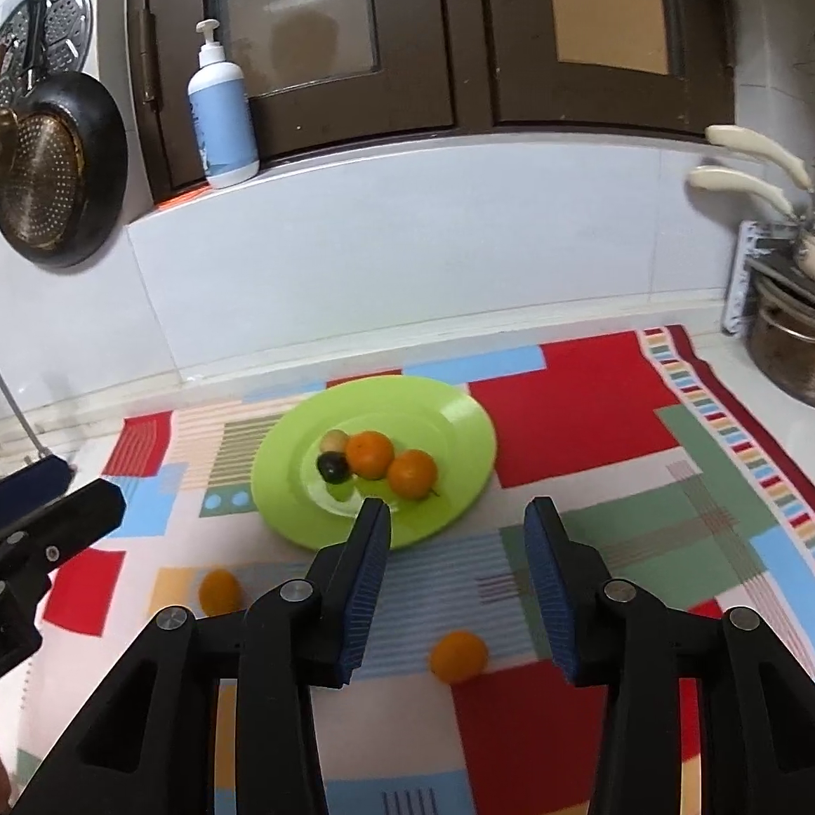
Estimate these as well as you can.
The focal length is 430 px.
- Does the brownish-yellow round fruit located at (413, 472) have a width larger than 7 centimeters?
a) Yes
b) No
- b
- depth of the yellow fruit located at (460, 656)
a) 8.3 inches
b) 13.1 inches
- a
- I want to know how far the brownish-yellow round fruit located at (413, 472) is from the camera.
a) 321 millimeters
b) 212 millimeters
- a
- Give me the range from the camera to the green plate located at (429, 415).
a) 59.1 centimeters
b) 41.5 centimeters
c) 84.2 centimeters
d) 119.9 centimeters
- b
